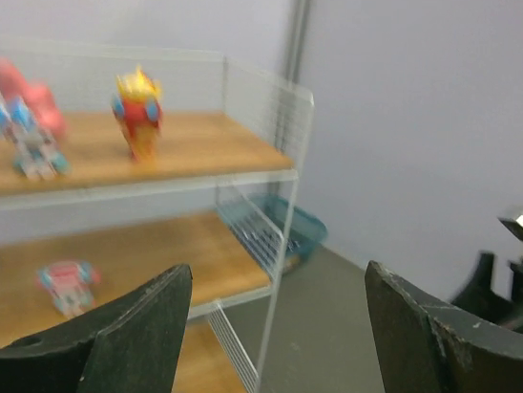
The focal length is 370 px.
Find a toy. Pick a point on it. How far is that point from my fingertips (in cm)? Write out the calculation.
Where the fingertips would meet: pixel (276, 271), depth: about 14.9 cm
Toy: pixel (136, 108), depth: about 30.0 cm
Ahead = object depth - fingertip depth = 30.0 - 14.9 = 15.1 cm
Right of the fingertips: about -11.2 cm
Down from the fingertips: about -11.2 cm
Distance = sqrt(ahead^2 + right^2 + down^2) = sqrt(15.1^2 + (-11.2)^2 + (-11.2)^2) = 21.9 cm
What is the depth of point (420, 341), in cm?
9.1
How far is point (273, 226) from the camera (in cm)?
46.0
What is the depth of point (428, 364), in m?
0.085
